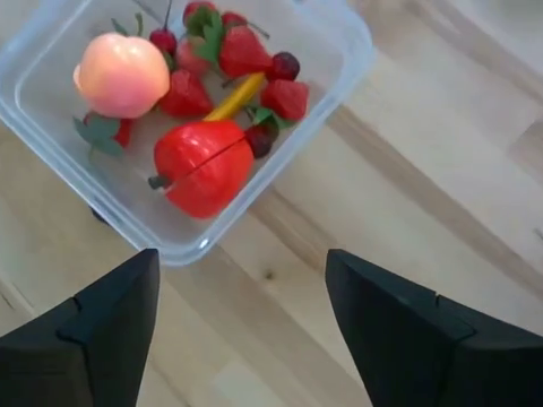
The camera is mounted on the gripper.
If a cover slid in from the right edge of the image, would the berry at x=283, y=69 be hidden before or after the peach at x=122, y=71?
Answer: before
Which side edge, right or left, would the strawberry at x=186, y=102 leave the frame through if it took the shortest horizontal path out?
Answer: left
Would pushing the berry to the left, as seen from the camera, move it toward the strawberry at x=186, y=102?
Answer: yes
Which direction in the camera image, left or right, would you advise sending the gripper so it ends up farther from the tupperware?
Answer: left
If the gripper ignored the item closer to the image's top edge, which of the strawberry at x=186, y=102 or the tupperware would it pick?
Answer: the strawberry
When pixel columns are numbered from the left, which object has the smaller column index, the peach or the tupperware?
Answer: the peach
